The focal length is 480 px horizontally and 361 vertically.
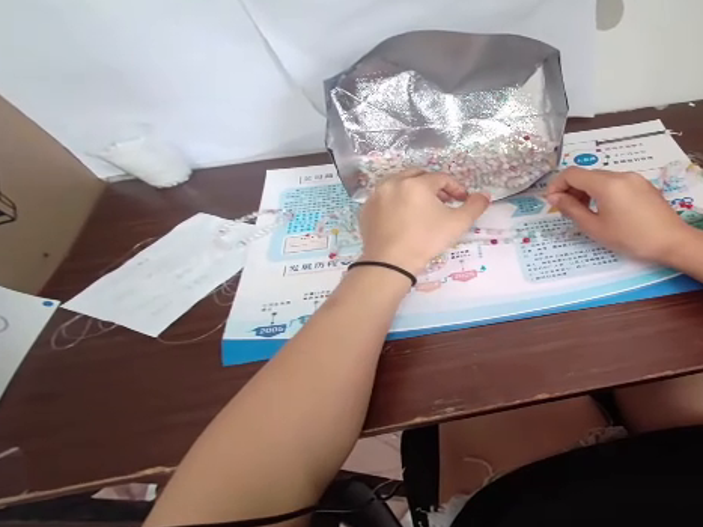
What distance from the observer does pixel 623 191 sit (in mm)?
293

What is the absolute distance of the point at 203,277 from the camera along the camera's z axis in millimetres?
490

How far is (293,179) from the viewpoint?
551mm

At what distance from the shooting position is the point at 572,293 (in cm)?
33.3

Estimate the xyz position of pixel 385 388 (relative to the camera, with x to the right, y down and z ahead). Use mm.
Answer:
(22, 113, 345)

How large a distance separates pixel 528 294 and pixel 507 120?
0.814 feet

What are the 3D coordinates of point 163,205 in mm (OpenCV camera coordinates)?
(-179, -79, 637)

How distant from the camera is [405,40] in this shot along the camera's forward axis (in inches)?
15.60

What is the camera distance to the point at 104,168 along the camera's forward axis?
23.82 inches

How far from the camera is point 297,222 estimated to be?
0.501 metres

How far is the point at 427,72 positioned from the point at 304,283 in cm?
26.2

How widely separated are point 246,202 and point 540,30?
0.374m

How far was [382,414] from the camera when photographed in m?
0.331

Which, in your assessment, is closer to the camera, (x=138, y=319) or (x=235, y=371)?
(x=235, y=371)

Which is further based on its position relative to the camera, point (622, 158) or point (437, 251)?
point (622, 158)

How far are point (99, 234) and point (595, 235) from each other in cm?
48.7

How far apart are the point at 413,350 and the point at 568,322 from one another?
11.7 cm

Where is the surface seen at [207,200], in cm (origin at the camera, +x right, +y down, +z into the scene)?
(-13.6, -8.7, 61.6)

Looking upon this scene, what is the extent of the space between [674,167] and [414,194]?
252mm

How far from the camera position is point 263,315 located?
43.0cm
